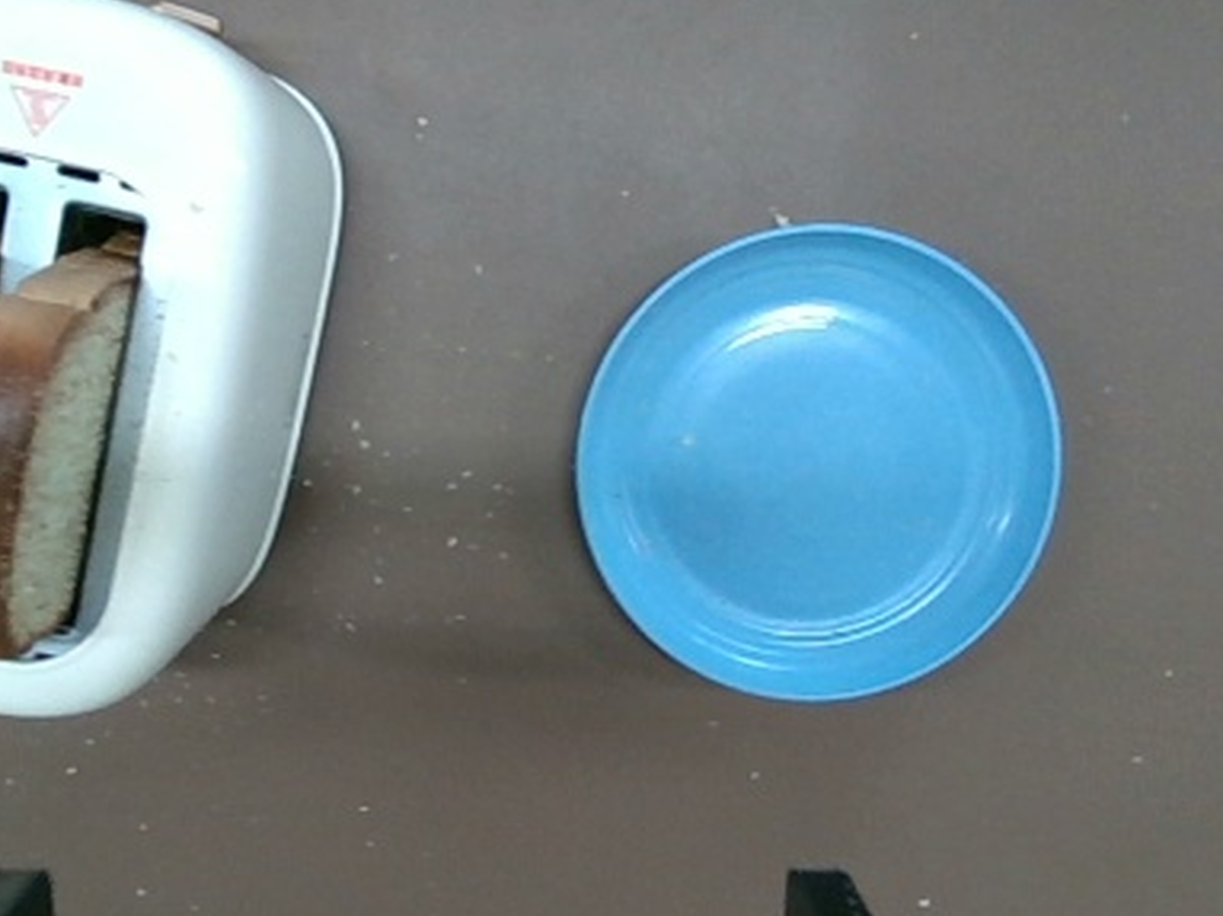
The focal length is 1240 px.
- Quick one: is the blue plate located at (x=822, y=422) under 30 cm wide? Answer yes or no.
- yes
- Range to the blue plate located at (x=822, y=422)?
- approximately 0.519 m
